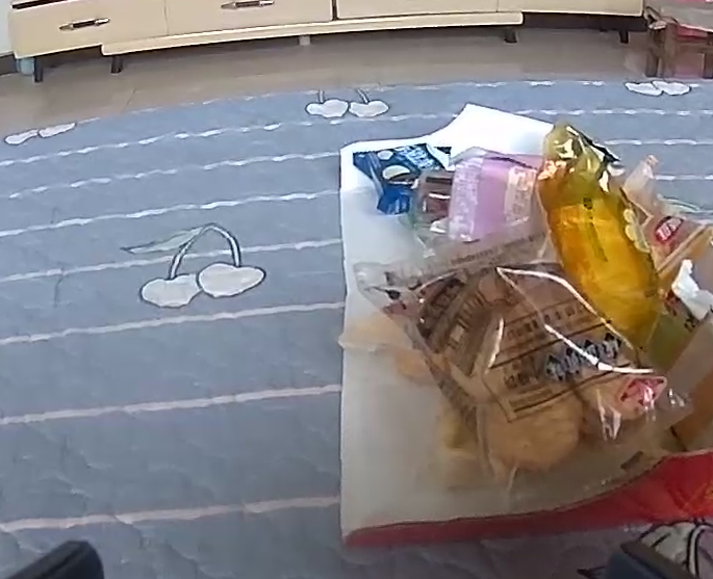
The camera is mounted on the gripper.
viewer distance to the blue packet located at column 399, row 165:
456 millimetres
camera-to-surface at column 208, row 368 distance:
346 millimetres
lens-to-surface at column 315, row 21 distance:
2473 millimetres
